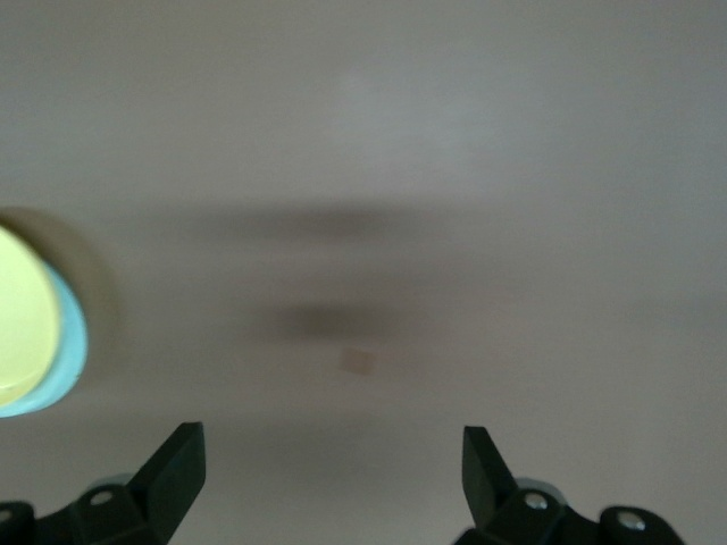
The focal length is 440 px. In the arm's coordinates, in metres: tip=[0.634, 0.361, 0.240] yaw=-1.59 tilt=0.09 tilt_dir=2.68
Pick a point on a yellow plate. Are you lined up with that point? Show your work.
Yellow plate: pixel (28, 300)
Going straight down, the gripper lands at: (362, 287)
Gap right in the picture ≈ -0.291 m
Gap up in the picture ≈ -0.004 m
Picture right, in the arm's axes = (cos(yaw), sin(yaw)) = (cos(-1.59), sin(-1.59)) = (-0.019, -1.000)
Picture up, in the arm's axes = (-sin(yaw), cos(yaw)) = (1.000, -0.019)
Move = gap right × picture right + gap up × picture up = -0.291 × (-0.019, -1.000) + (-0.004) × (1.000, -0.019) = (0.002, 0.291) m
New position = tip + move = (0.634, 0.361) + (0.002, 0.291) = (0.636, 0.652) m
Distance to move = √(0.002² + 0.291²) = 0.291 m
Lined up (within 0.02 m)? 0.291 ≥ 0.02, so no
